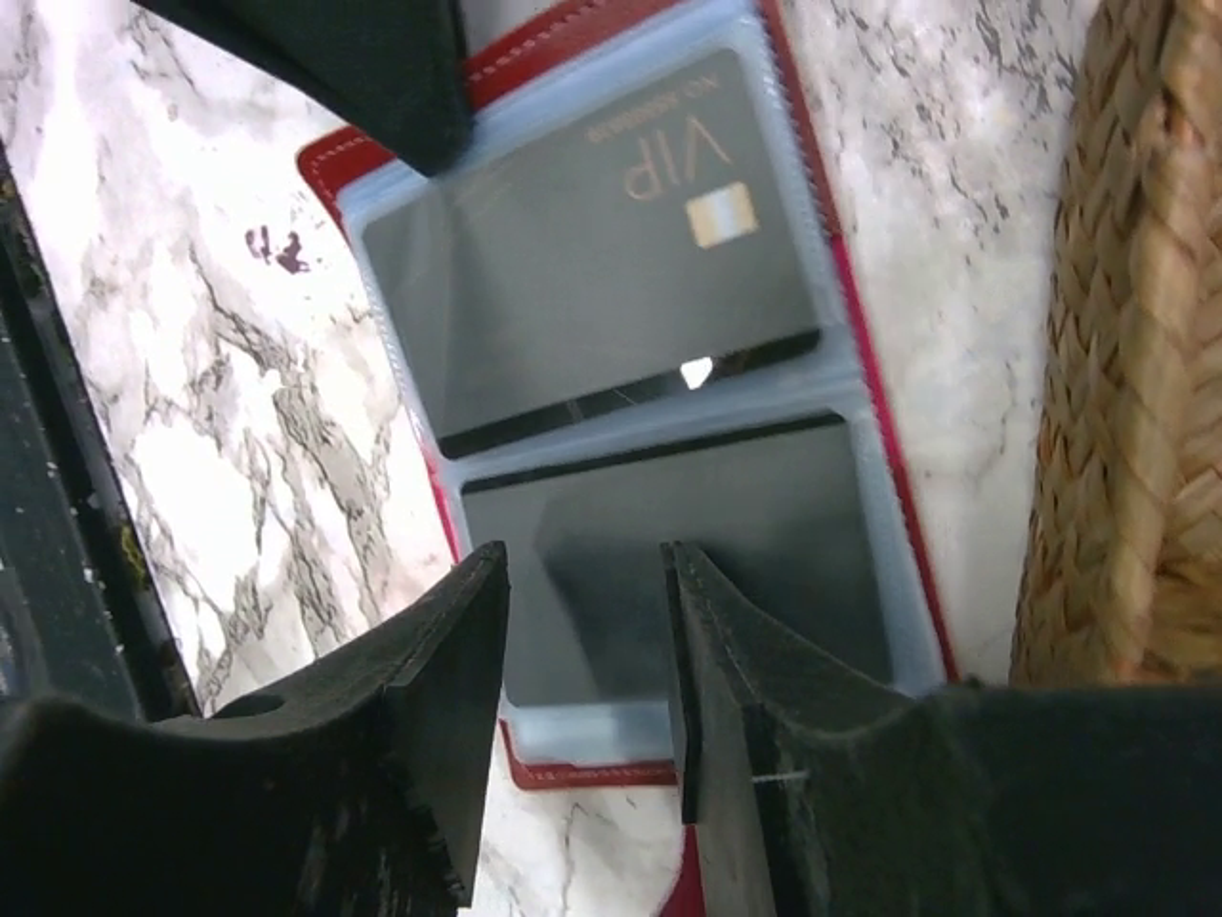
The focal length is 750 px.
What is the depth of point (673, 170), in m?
0.134
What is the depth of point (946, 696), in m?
0.034
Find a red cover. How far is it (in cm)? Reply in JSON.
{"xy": [520, 62], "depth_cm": 14.2}
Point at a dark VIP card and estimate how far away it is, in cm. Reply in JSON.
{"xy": [617, 249], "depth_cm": 14.1}
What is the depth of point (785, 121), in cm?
12.8
